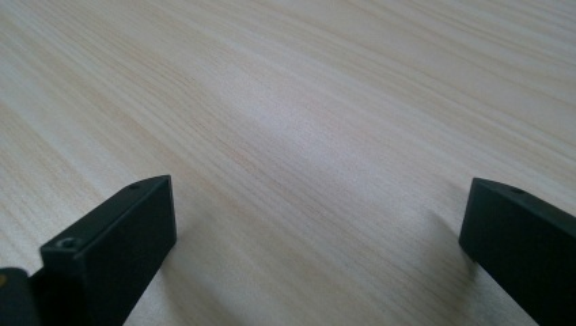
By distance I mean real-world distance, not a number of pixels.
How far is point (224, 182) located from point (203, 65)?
5.9 centimetres

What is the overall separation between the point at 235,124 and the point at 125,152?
0.043 m

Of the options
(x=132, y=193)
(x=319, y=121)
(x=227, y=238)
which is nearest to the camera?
(x=132, y=193)

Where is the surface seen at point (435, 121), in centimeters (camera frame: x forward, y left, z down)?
(11.7, -5.9, -1.6)

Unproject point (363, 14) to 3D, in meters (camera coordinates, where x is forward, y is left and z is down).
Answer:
(0.147, -0.038, -0.074)

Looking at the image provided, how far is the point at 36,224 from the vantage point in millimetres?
99

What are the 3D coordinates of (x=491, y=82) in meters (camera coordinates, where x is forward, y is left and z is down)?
(0.126, -0.088, -0.035)

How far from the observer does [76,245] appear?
0.049m

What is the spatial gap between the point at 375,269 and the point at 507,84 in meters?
0.101

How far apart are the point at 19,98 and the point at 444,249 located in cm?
17.5

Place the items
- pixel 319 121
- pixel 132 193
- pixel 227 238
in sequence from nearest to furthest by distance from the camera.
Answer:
pixel 132 193, pixel 227 238, pixel 319 121

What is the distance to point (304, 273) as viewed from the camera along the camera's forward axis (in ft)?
0.299

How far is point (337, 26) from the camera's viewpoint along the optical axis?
0.143 m

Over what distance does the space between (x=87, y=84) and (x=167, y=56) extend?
36 millimetres

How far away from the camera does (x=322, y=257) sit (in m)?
0.093

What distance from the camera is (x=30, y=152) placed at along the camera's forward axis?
11.2 centimetres

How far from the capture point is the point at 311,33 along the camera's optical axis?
141 millimetres

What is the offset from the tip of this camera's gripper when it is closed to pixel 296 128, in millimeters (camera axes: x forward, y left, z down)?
(3, 5, -20)

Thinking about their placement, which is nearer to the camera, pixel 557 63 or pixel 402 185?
pixel 402 185

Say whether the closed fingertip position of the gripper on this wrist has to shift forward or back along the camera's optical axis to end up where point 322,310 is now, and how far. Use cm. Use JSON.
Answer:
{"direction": "back", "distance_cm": 2.6}

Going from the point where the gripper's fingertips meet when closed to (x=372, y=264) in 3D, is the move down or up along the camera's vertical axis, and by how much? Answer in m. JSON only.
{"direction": "down", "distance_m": 0.025}

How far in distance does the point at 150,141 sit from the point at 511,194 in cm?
11.6

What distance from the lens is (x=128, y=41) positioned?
13.9cm

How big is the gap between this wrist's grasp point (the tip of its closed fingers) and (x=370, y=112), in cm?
3.7

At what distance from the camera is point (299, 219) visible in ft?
0.325

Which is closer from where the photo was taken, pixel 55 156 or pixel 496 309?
pixel 496 309

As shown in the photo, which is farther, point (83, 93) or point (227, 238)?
point (83, 93)
